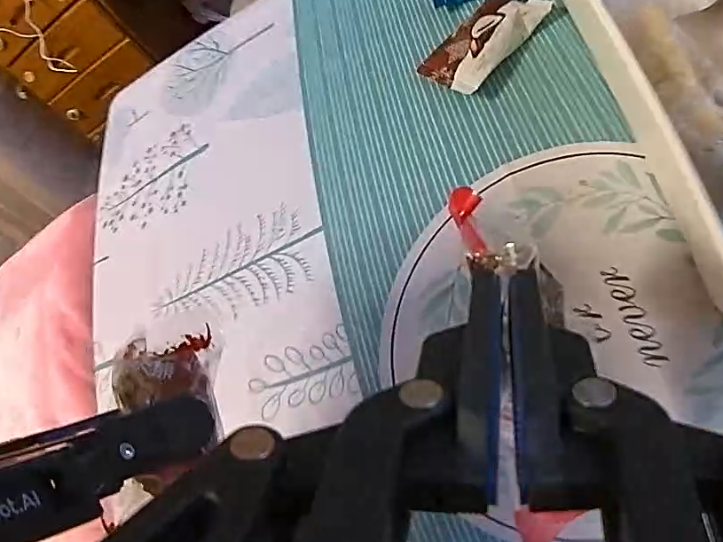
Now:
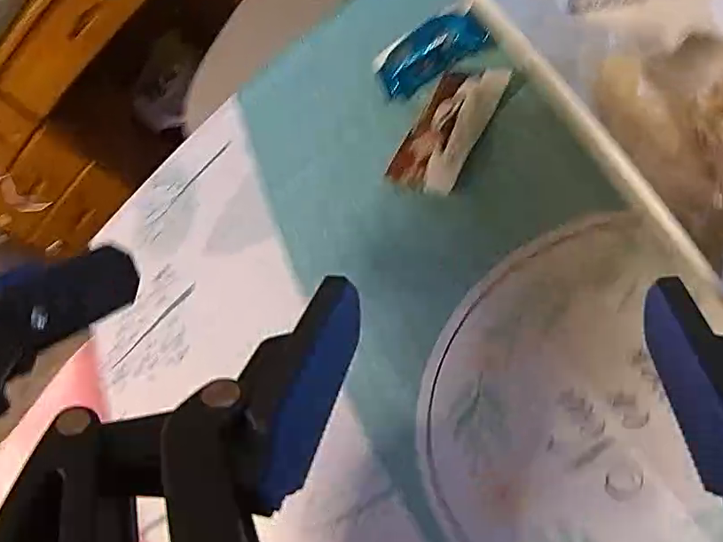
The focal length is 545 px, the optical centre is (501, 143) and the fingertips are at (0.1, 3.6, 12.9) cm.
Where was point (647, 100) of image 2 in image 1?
[673, 46]
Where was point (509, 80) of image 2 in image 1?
[551, 9]
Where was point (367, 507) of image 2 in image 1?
[320, 372]
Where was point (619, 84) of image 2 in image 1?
[652, 26]
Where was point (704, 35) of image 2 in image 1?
out of view
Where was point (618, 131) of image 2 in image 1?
[645, 65]
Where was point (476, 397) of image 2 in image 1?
[451, 286]
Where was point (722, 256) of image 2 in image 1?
out of view
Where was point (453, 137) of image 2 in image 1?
[487, 46]
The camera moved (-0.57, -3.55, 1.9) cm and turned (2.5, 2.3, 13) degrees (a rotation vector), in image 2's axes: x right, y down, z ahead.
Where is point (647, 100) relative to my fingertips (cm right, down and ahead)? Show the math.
Same point in image 1: (673, 46)
Lens distortion: too large to triangulate
Depth by eye ≈ 22.2 cm
Right of the camera ≈ 6.1 cm
Down from the camera ≈ -1.8 cm
From the fingertips = (right, down, depth) - fingertips = (6.1, -1.8, 22.2) - (0.1, 3.6, 12.9) = (6.0, -5.4, 9.3) cm
Is that point where the fingertips would close? no
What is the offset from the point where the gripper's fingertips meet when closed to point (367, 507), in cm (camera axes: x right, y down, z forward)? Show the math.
Same point in image 1: (320, 372)
Lens distortion: too large to triangulate
Depth by eye ≈ 22.9 cm
Right of the camera ≈ -6.9 cm
Down from the camera ≈ 18.8 cm
From the fingertips = (right, down, depth) - fingertips = (-6.9, 18.8, 22.9) - (0.1, 3.6, 12.9) = (-7.0, 15.2, 10.0) cm
Is that point where the fingertips would close? no
